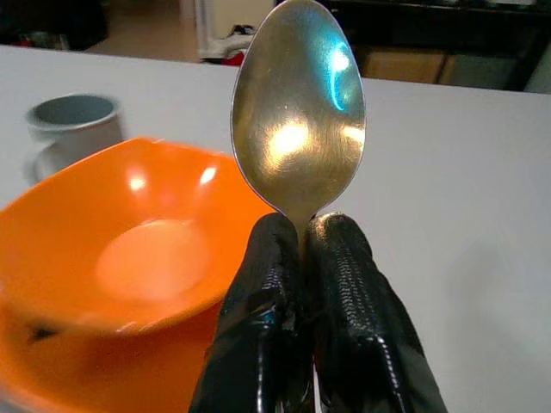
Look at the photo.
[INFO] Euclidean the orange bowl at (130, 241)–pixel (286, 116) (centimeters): 21
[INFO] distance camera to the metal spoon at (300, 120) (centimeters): 12
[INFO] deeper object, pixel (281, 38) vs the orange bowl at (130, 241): orange bowl at (130, 241)
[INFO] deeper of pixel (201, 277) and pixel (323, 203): pixel (201, 277)
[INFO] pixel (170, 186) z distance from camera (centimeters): 30
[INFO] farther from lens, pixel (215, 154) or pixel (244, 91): pixel (215, 154)
